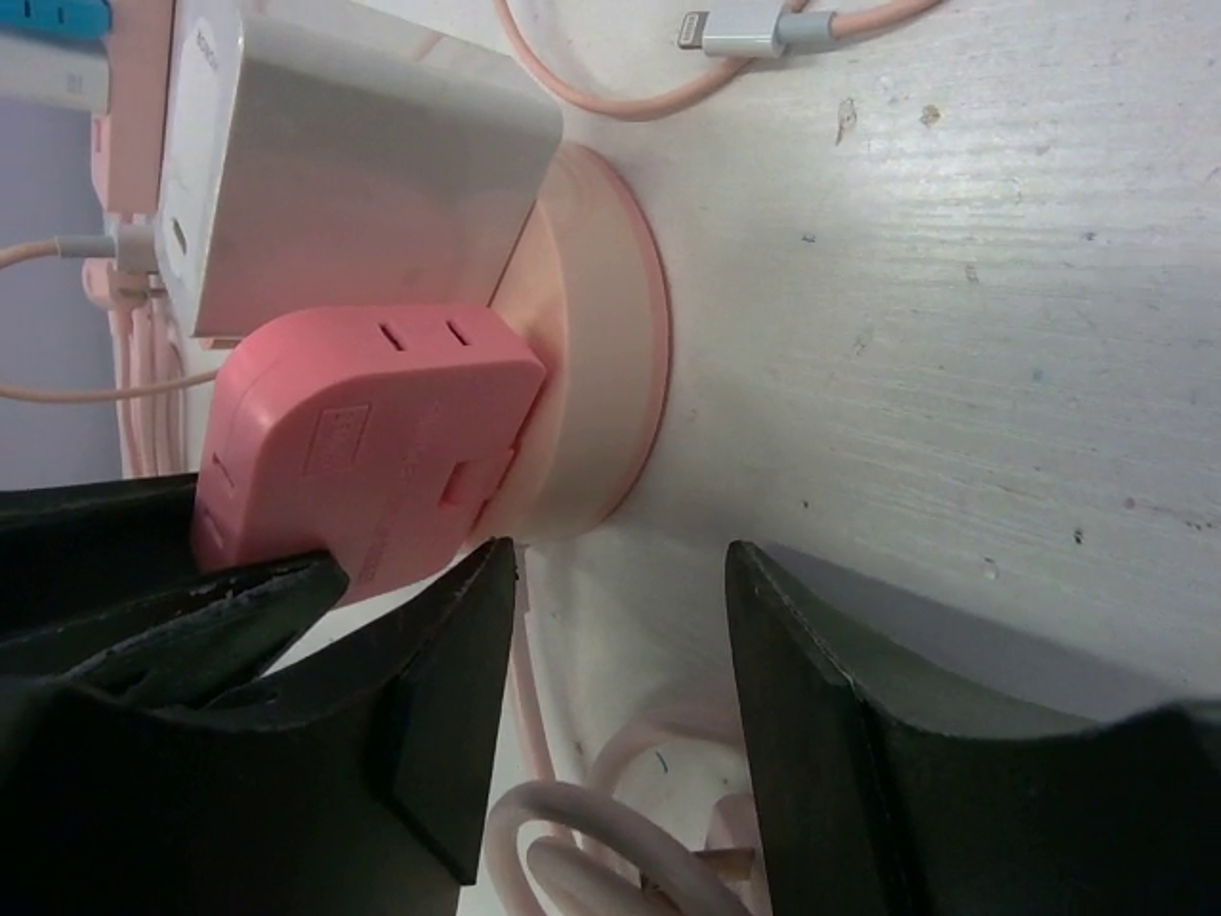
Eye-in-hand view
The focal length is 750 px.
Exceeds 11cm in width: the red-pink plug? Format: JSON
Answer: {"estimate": false}
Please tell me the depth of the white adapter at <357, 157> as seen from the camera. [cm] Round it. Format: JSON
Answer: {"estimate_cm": 11}
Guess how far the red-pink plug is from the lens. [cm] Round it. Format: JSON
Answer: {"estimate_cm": 12}
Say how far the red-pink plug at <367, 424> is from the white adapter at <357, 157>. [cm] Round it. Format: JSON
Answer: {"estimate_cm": 4}
